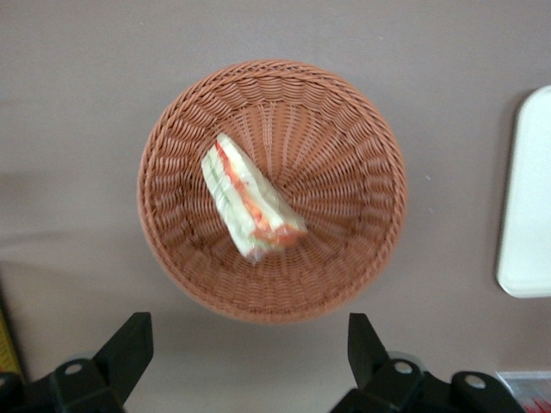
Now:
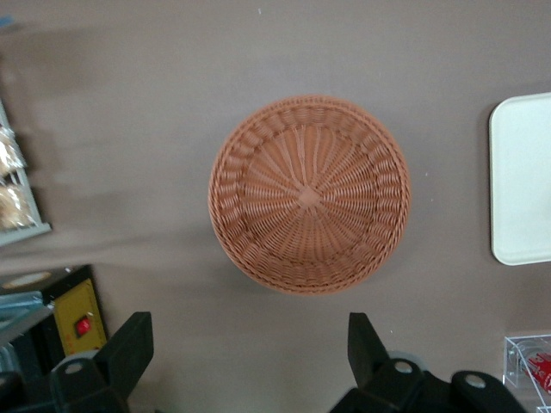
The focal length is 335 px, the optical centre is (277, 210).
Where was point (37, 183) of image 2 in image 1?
out of view
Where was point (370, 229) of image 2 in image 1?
[351, 243]
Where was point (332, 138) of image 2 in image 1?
[310, 123]
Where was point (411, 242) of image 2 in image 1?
[399, 260]
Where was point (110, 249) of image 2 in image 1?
[18, 245]
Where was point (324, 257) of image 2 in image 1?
[289, 274]
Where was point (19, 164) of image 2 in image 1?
out of view
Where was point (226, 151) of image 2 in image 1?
[162, 130]
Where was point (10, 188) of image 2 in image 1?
out of view
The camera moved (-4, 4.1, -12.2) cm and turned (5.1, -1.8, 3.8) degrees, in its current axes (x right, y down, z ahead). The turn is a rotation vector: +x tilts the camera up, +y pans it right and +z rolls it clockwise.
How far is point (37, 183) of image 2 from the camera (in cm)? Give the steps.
In image 1: out of view, so can't triangulate
Depth by eye ≈ 54.5 cm
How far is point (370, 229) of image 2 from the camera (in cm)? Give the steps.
In image 1: (351, 243)
Lens distortion: small
Corrected for the turn = (351, 243) rotated by (-5.1, 1.8, -3.8) degrees = (366, 268)
Disparity in y = 268 - 229 = 39 px
Pixels from centre = 268 - 210 = 58 px
Depth = (focal length × move down - pixels from centre × move ahead) / disparity = (335 × 4.1 - 58 × (-12.2)) / 39 = (1373.5 - (-707.6)) / 39 = 2081.1 / 39 = 53.4 cm
